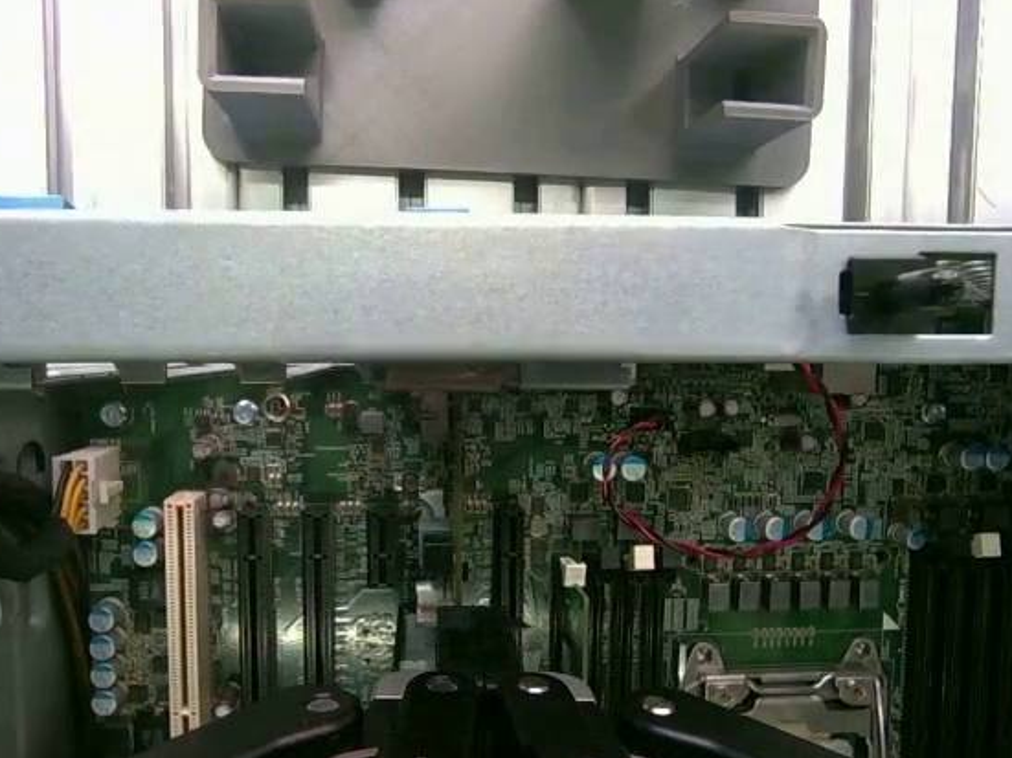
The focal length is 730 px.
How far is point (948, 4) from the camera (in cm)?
25.6
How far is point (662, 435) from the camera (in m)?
0.236
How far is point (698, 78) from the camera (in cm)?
23.4
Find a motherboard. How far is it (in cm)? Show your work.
Pixel: (298, 535)
Edges: (89, 563), (909, 567)
Apparent size = √((909 − 89)² + (567 − 563)²) = 820 px
True size ≈ 27.3 cm
Distance from the camera = focal length × true size ÷ apparent size = 730 × 27.3 ÷ 820 = 24.3 cm
